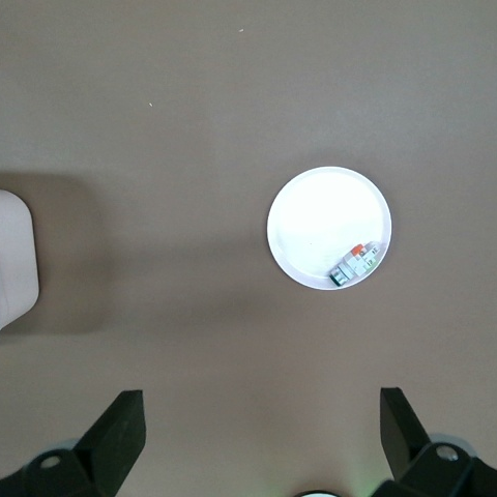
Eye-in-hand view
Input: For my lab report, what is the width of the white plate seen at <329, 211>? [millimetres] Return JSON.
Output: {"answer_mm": 185}
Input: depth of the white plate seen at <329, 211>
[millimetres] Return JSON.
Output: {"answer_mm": 603}
